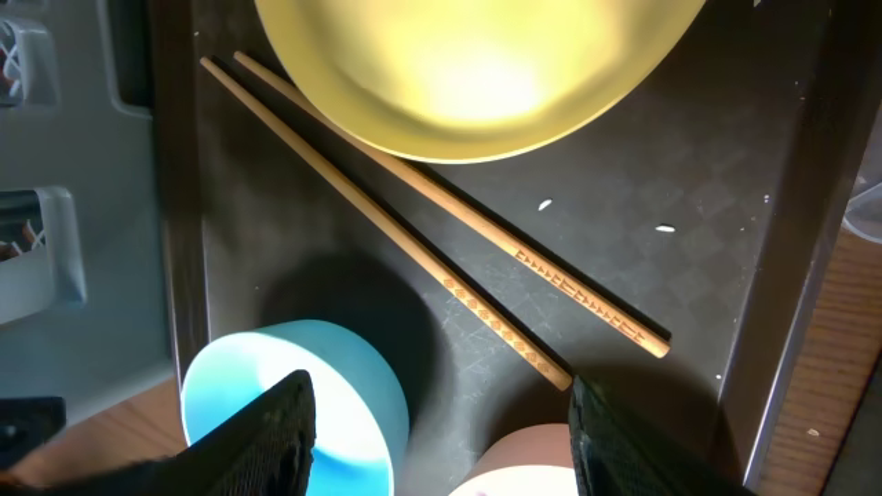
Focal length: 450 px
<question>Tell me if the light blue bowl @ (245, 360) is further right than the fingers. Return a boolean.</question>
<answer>False</answer>
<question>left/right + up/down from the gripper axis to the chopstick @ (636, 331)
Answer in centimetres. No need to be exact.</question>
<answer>Right 8 centimetres and down 4 centimetres</answer>
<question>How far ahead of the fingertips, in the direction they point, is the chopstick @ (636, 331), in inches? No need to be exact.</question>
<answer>3 inches</answer>
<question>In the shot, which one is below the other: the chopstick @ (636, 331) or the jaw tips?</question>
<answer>The jaw tips</answer>
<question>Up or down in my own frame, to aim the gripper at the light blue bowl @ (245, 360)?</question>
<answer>Down</answer>
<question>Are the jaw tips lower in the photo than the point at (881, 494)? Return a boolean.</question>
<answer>False</answer>
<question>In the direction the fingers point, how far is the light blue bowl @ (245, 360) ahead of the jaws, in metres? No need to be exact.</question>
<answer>0.12 metres</answer>
